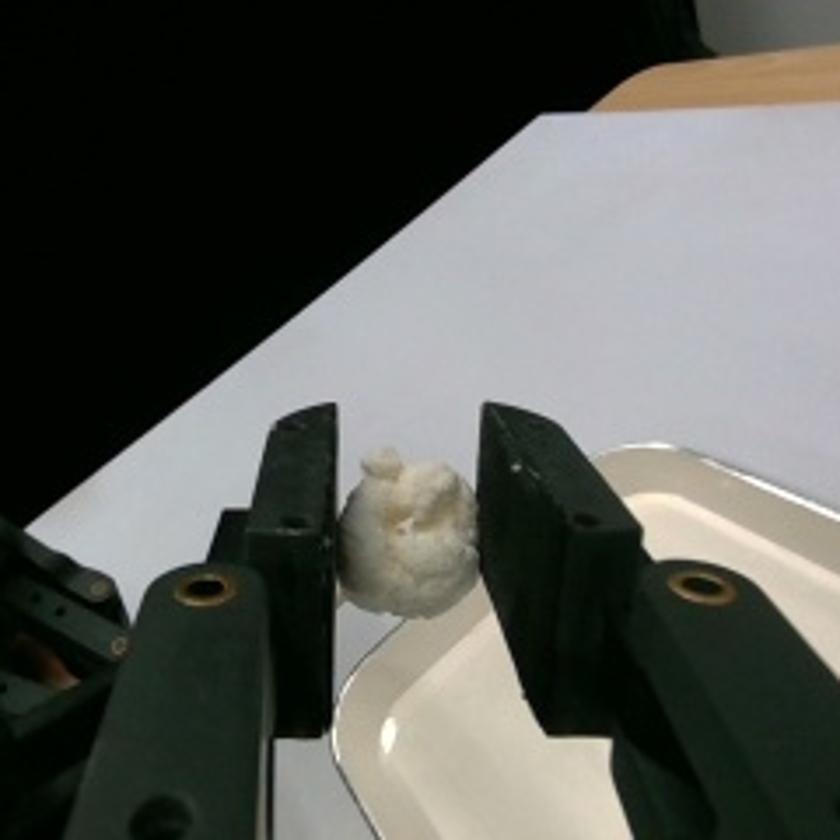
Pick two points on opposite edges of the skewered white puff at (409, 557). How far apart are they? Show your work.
Actual span ≈ 1.8 cm
Opposite edges: (409, 463), (409, 617)
Span in the image = 617 − 463 = 154 px
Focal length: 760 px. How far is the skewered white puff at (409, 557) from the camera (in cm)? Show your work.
Distance = focal length × actual span / span in the image = 760 × 1.8 / 154 = 8.9 cm
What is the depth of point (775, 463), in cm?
24.5
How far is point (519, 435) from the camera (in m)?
0.091
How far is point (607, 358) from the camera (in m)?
0.331
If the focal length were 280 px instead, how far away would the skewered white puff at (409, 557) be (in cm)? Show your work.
Distance = focal length × actual span / span in the image = 280 × 1.8 / 154 = 3.3 cm
